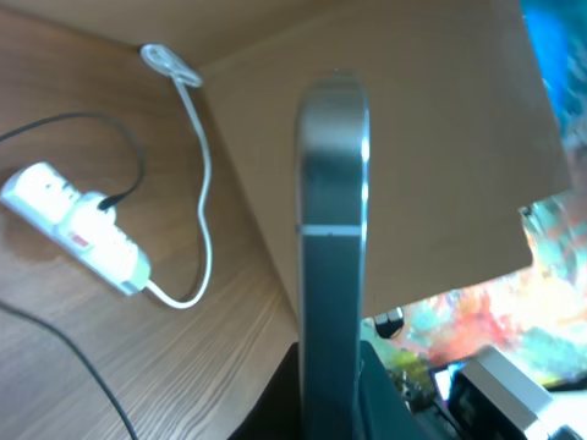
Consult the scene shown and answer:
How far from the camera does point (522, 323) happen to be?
7.585ft

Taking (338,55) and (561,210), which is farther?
(561,210)

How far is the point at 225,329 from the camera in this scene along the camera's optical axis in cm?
77.0

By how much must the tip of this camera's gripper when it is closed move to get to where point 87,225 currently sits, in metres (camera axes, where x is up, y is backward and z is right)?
(0.028, -0.385, -0.244)

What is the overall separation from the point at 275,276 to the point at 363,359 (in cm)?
101.2

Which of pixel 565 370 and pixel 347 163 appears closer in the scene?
pixel 347 163

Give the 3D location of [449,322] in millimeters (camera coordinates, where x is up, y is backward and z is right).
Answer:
(-641, -2396, 980)

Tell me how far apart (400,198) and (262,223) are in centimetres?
37.0

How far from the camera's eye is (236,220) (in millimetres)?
971

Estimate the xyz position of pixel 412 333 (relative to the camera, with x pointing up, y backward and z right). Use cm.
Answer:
(-72.0, -245.4, 76.1)

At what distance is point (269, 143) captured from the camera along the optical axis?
102.8 cm

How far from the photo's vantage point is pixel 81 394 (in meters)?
0.461

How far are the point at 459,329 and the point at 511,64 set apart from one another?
6.317 feet

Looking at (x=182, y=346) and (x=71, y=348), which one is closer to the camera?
(x=71, y=348)

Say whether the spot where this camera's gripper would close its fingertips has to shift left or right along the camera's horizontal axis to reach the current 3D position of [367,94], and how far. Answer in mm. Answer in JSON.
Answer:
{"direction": "right", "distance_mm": 172}

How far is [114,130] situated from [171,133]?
0.559 ft

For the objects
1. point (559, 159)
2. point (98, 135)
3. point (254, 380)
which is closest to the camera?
point (98, 135)

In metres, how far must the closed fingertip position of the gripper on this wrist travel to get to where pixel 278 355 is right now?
0.887

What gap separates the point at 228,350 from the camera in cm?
75.5

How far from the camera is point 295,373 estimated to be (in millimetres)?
74

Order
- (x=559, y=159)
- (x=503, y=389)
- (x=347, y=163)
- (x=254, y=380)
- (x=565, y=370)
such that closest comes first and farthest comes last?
(x=347, y=163) < (x=503, y=389) < (x=254, y=380) < (x=559, y=159) < (x=565, y=370)

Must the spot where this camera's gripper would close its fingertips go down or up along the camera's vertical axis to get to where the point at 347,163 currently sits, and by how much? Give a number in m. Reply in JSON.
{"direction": "up", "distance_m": 0.042}

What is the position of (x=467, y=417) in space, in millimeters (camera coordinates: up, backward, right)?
(-103, -196, 91)

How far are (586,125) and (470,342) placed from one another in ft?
4.754

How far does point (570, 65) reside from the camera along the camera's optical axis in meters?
1.995

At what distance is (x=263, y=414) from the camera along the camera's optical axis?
61 mm

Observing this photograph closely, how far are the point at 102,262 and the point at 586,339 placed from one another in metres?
2.769
